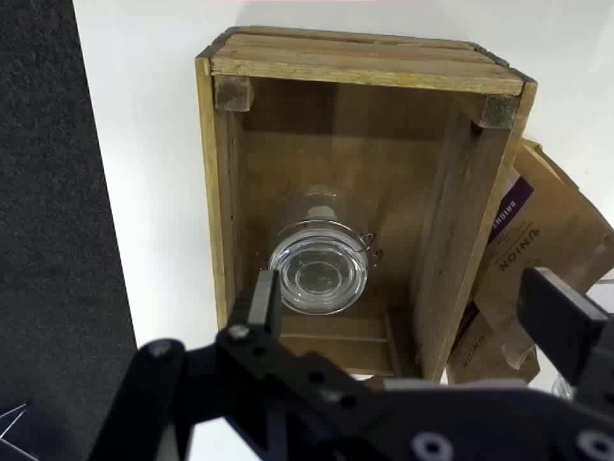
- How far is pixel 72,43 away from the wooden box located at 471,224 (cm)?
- About 114 cm
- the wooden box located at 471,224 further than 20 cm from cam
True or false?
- True
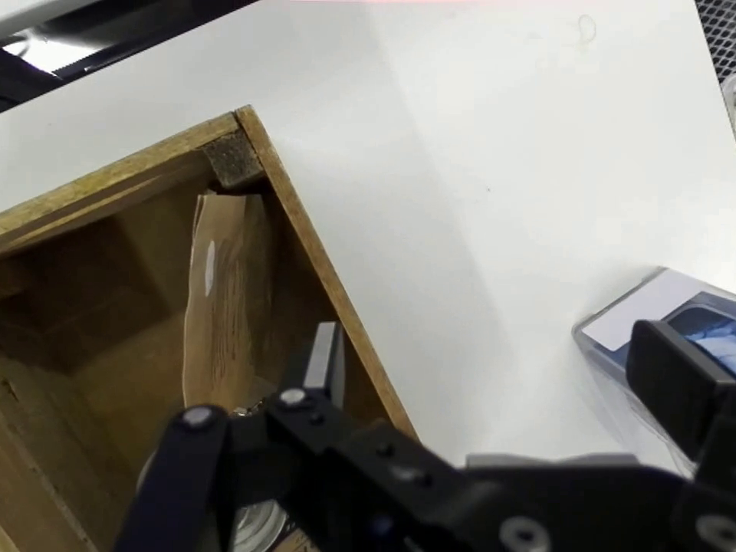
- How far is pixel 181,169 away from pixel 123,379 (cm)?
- About 19 cm
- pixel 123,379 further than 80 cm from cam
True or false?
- False
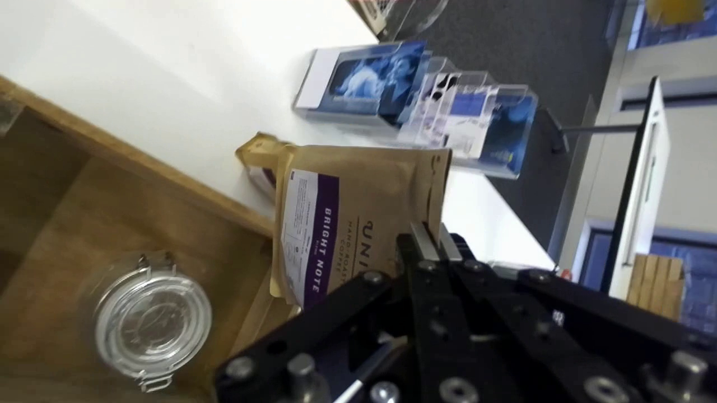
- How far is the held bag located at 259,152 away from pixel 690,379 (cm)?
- About 41 cm
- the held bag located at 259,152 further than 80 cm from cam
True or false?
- False
